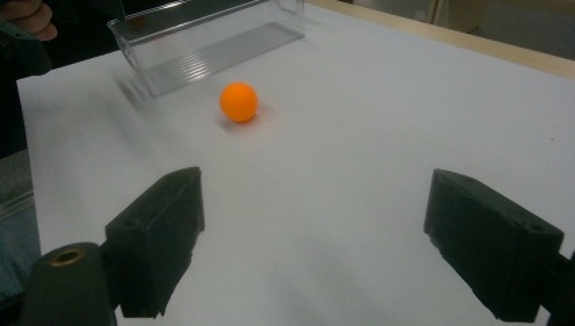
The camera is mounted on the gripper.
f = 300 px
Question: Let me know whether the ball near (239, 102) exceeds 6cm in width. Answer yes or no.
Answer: no

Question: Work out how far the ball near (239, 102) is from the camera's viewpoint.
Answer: Maybe 11.7in.

